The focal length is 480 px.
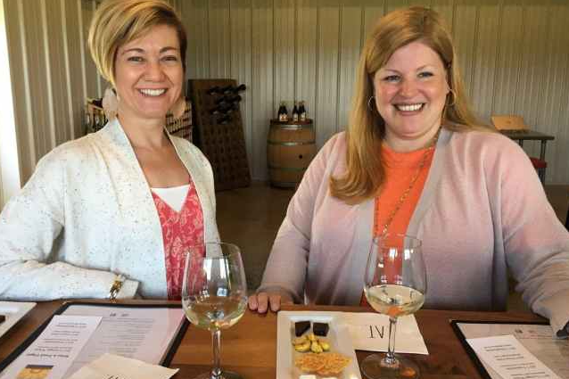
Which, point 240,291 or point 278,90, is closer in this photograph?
point 240,291

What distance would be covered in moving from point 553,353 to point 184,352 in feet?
2.49

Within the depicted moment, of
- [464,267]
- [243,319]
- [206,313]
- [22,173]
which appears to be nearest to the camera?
[206,313]

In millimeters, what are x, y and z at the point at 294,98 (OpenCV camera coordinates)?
(149, -1335, 7036)

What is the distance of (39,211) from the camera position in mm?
1278

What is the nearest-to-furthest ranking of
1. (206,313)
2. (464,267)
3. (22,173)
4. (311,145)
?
(206,313) < (464,267) < (22,173) < (311,145)

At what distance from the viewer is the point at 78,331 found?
1049 millimetres

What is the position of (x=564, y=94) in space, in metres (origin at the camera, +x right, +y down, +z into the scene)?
(3.93, -1.33, 6.84)

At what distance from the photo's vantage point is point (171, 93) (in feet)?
5.08

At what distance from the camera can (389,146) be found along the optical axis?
5.68 ft

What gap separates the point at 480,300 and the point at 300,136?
4.89 meters

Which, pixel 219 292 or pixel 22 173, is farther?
pixel 22 173

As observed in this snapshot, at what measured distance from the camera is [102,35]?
1.42 m

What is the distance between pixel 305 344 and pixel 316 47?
6.33 m

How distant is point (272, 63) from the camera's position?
6904 mm

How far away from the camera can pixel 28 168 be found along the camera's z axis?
3.16 metres

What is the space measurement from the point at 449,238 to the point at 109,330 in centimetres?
99

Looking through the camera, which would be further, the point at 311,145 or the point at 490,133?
the point at 311,145

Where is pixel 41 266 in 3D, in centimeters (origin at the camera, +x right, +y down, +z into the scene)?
(-64, 20, 125)

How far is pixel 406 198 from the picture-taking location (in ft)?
5.25

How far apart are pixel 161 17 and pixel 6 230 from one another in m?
0.76

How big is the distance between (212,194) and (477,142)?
911 mm

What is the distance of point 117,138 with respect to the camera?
1498 mm
